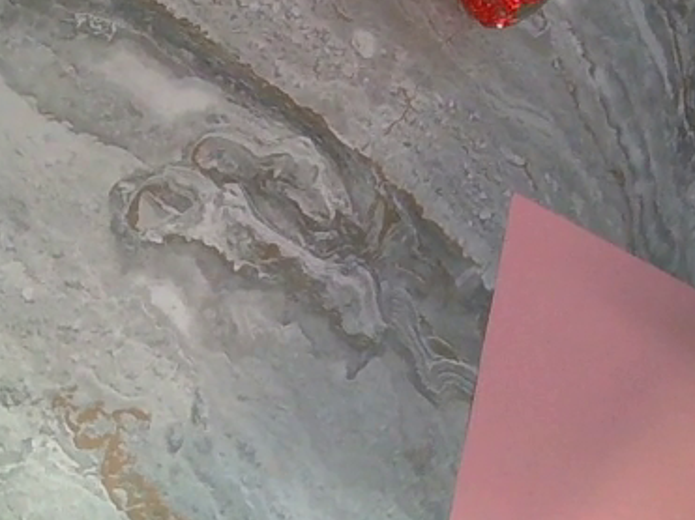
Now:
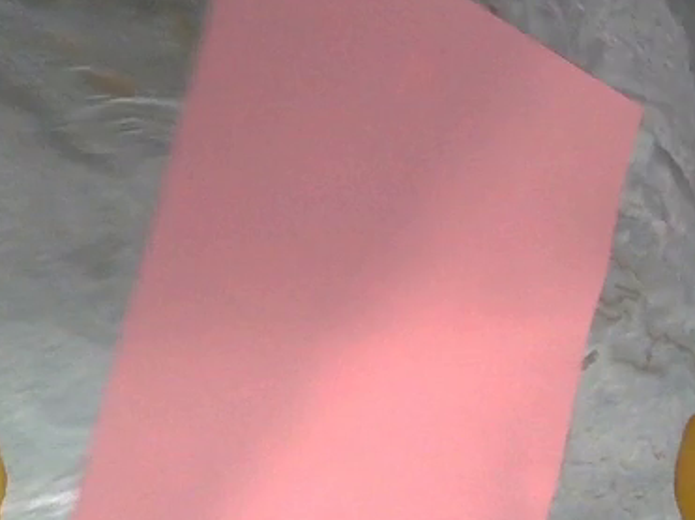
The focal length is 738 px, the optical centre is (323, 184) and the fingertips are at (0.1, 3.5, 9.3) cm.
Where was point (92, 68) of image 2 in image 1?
[437, 338]
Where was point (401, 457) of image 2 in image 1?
out of view
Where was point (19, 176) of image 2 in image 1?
[394, 397]
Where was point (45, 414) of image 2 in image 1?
out of view
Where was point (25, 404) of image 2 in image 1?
out of view
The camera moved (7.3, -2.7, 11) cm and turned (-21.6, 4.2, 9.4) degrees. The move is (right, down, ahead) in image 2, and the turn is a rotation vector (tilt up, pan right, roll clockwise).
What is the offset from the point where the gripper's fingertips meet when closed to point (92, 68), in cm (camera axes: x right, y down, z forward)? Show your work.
Same point in image 1: (437, 338)
Lens distortion: small
Without the rotation = (437, 338) rotated by (21.6, -4.2, -9.4) degrees = (382, 41)
Disparity in x = 382 - 92 = 290 px
Pixels from centre = 382 - 323 = 59 px
Depth = (focal length * move right - pixels from centre * move ahead) / disparity = (738 * 7.3 - 59 * 11) / 290 = (5387.4 - 649) / 290 = 4738.4 / 290 = 16.3 cm
Right of the camera = (x - centre x) * depth / focal length = (92 - 323) * 16.3 / 738 = -5.1 cm
Down from the camera = (y - centre y) * depth / focal length = (68 - 184) * 16.3 / 738 = -2.6 cm
Offset = (right, down, depth) - fingertips = (-5.1, -2.6, 16.3) - (0.1, 3.5, 9.3) = (-5.2, -6.1, 7.0) cm
Between the fingers? no
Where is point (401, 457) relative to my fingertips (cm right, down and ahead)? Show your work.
Same point in image 1: out of view, so can't triangulate
Estimated depth ≈ 23.5 cm
Right of the camera = (x - centre x) * depth / focal length = (401 - 323) * 23.5 / 738 = 2.5 cm
Down from the camera = (y - centre y) * depth / focal length = (457 - 184) * 23.5 / 738 = 8.7 cm
Offset = (right, down, depth) - fingertips = (2.5, 8.7, 23.5) - (0.1, 3.5, 9.3) = (2.4, 5.2, 14.2) cm
Between the fingers? no
